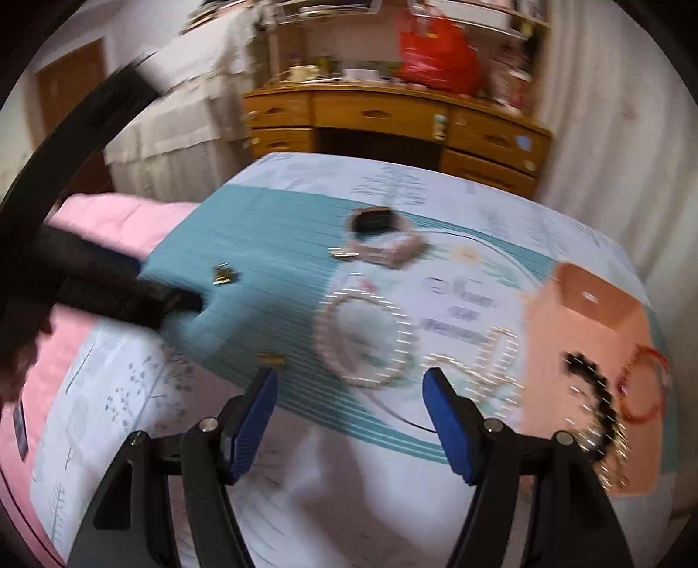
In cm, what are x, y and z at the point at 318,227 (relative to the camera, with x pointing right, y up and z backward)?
(-3.2, 7.4, -26.2)

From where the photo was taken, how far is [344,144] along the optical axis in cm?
98.3

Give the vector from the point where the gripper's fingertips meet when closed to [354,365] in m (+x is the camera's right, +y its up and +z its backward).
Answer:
(0.002, -0.005, -0.041)

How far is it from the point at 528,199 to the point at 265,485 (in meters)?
1.027

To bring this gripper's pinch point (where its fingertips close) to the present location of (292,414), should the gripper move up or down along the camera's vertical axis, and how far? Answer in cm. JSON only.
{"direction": "down", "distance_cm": 3.2}

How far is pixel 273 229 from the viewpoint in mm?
263

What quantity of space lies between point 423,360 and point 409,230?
130 millimetres

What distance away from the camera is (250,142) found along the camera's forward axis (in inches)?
40.50

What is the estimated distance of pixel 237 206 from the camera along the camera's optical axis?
0.297 m

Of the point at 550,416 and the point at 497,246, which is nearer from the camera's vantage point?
the point at 550,416

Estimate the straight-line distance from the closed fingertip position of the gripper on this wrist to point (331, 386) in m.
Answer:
0.038

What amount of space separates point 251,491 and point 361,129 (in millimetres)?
1002

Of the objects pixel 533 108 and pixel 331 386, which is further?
pixel 533 108

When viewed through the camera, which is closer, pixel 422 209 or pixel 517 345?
pixel 517 345

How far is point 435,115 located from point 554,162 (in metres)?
0.410

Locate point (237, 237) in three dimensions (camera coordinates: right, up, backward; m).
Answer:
(-0.118, 0.066, -0.257)

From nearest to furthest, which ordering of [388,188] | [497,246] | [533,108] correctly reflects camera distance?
[497,246], [388,188], [533,108]

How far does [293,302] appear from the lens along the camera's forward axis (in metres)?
0.203

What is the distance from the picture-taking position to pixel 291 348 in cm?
17.8

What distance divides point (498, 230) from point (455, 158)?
2.175 feet

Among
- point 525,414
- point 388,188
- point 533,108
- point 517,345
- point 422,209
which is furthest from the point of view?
point 533,108

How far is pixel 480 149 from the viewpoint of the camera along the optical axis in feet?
2.287

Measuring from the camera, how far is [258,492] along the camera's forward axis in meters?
0.117

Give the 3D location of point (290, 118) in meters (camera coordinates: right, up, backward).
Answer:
(-0.236, 0.719, -0.858)

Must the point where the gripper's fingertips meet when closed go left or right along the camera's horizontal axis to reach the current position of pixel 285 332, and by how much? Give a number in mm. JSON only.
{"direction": "left", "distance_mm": 47}

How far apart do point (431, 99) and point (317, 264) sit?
78.5cm

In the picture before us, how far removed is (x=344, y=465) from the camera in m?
0.130
